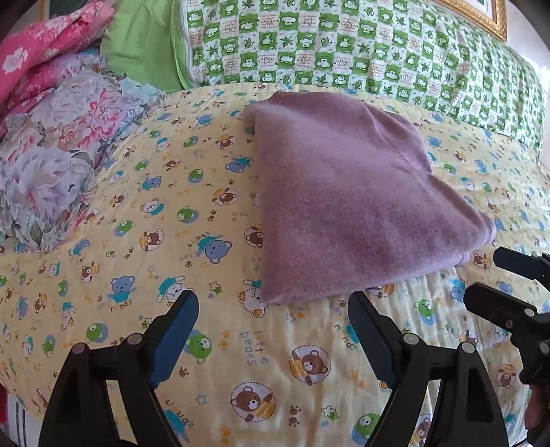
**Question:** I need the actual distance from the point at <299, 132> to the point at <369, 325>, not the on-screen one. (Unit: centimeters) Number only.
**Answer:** 22.5

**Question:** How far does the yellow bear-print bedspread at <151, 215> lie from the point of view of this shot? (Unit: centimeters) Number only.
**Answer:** 26.3

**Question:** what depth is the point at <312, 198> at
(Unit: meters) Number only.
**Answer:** 0.191

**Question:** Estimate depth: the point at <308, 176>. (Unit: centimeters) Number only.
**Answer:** 20.2

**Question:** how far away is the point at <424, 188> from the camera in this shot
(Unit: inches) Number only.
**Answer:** 7.7

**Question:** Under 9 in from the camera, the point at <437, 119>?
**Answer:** No

